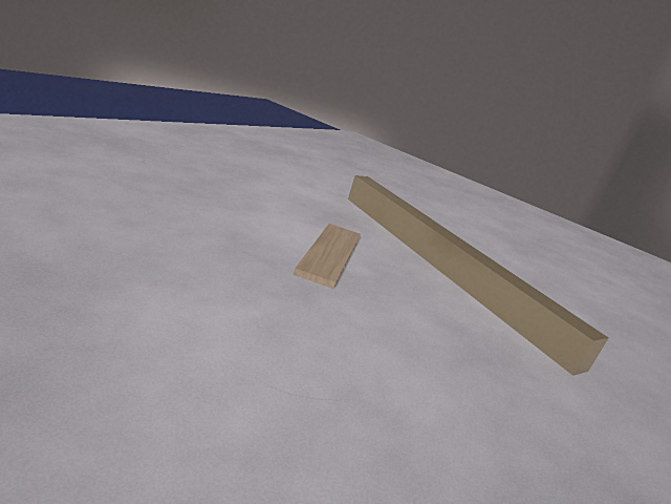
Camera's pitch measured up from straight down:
67°
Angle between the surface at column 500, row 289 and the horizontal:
90°
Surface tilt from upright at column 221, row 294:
90°
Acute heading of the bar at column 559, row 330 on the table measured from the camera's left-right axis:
60°
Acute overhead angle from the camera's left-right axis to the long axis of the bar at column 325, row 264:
77°
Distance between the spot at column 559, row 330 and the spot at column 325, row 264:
13 centimeters
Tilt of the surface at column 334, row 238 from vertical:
90°
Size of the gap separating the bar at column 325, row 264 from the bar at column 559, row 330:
4 centimeters
